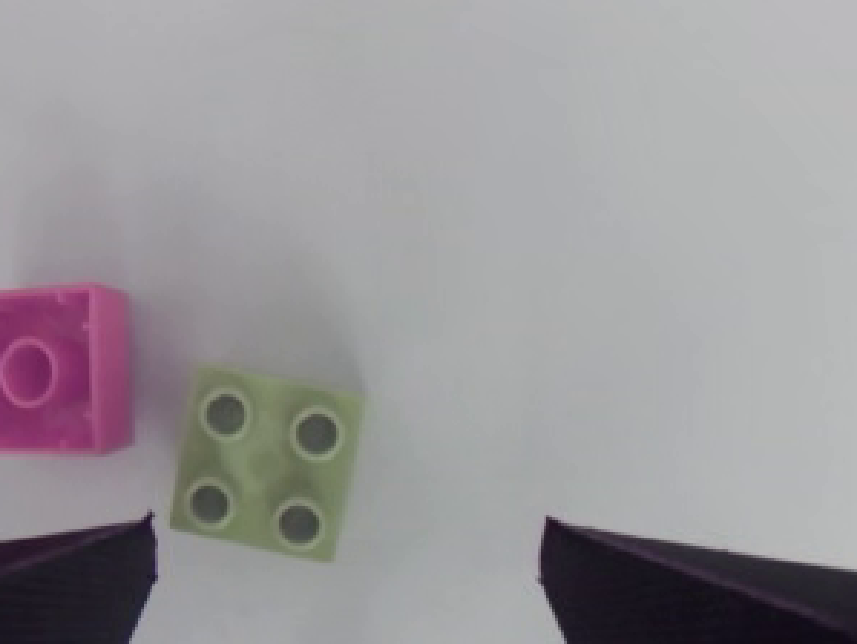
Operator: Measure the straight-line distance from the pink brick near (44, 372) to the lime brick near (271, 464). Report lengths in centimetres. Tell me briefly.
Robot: The distance is about 4.7 cm.
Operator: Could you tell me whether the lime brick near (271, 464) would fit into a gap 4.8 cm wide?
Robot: yep
